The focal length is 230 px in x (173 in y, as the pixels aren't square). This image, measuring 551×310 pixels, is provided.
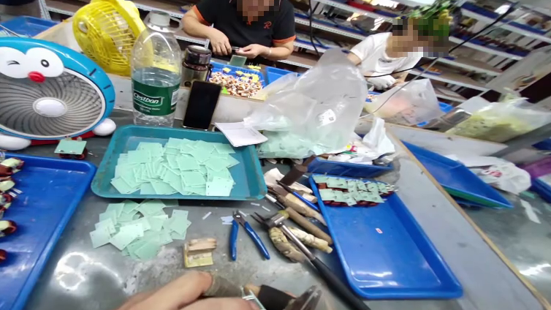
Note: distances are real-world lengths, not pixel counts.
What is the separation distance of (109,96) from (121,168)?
0.641ft

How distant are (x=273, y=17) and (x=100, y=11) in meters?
0.829

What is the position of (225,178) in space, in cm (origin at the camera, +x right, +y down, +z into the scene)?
(-11.2, 6.9, 49.5)

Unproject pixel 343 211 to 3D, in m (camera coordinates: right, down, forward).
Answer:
(0.153, 0.181, 0.602)

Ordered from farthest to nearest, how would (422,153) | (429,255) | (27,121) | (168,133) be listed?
(422,153), (429,255), (168,133), (27,121)

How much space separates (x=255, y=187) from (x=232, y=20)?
1.102 meters

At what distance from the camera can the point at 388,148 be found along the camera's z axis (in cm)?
73.1

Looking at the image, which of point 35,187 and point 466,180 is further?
point 466,180

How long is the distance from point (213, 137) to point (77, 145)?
0.306 meters

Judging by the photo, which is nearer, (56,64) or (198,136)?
(56,64)

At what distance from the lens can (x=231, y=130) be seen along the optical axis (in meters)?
0.587

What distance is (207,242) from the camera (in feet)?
1.146

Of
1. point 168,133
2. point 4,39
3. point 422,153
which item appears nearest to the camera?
point 4,39

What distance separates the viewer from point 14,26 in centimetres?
63.5

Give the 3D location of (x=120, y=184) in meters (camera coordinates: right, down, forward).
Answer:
(-0.301, 0.077, 0.394)

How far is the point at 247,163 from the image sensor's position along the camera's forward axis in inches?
21.89

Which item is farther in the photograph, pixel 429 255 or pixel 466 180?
pixel 466 180

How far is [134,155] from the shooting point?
0.449 m

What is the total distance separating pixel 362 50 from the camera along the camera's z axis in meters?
1.388

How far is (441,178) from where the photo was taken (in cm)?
94.1

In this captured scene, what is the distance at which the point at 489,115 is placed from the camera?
1.029m

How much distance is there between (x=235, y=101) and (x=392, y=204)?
0.547 metres

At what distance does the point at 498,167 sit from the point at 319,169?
728 millimetres
